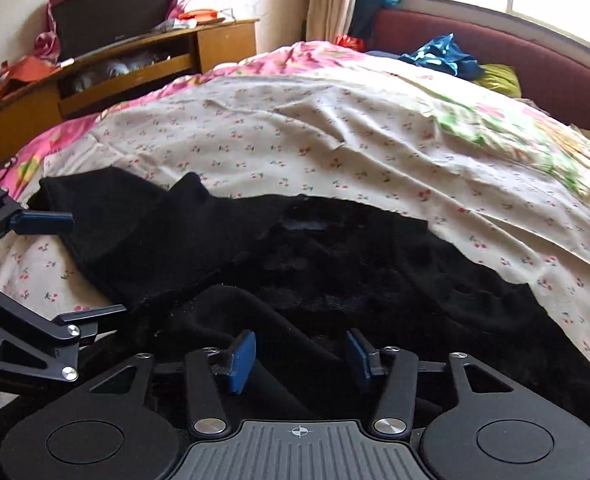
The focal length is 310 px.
Kindly provide the distance between the surface at (x=50, y=374) and the black garment located at (x=342, y=274). 8 inches.
Say the depth of the black garment located at (x=342, y=274). 9 inches.
Now find how far the surface at (x=387, y=74) is from the surface at (x=217, y=319). 32 inches.
Need to know if the surface at (x=217, y=319) is further from the camera than the surface at (x=324, y=262). Return a boolean. False
Looking at this photo, what's the depth of the surface at (x=387, y=74)? 29 inches.
How far into the scene is the surface at (x=131, y=165), counting from the camera? 14 inches.
Is the surface at (x=394, y=308) nearer than 4 inches to the camera or not? Return a boolean. False
I'd like the distance from the camera to the surface at (x=50, y=374). 4 inches.
